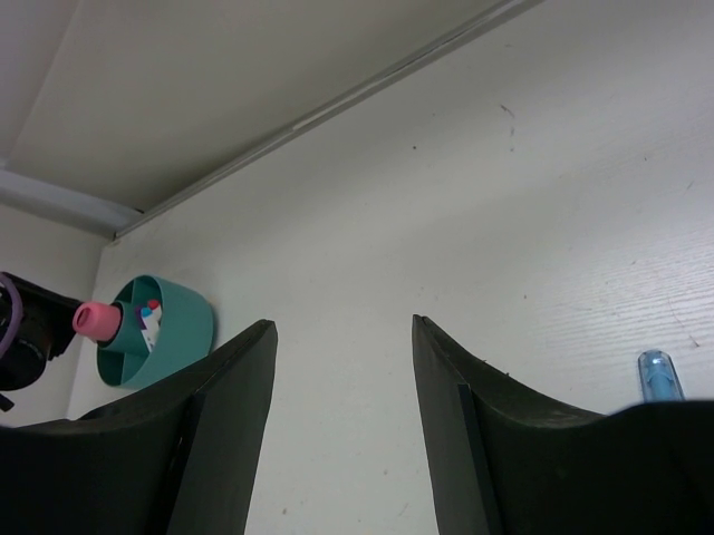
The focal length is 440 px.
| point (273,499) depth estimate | 18.1 inches. |
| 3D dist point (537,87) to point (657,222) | 7.4 inches. |
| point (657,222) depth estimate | 13.4 inches. |
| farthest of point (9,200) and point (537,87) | Point (9,200). |
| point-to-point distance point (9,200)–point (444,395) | 39.7 inches. |
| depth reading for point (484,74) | 19.2 inches. |
